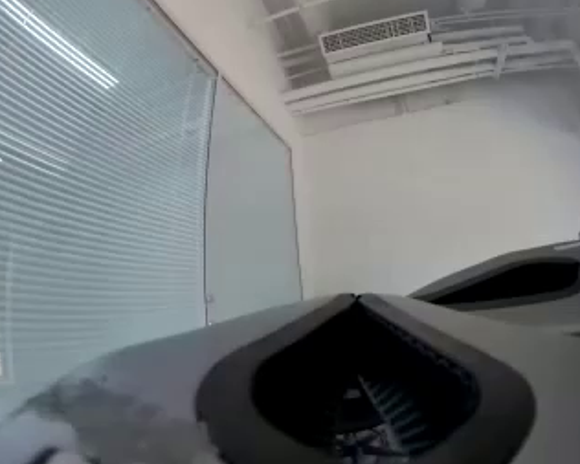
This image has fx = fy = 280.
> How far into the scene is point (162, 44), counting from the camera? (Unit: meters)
Approx. 1.030 meters
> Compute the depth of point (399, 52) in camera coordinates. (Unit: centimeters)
Approx. 189.1 centimeters
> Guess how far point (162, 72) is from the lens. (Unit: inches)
Approx. 41.4 inches
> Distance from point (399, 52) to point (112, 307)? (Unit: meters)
Approx. 2.516 meters
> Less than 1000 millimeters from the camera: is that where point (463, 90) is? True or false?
False
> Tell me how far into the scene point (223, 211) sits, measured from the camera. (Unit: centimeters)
Approx. 147.3 centimeters
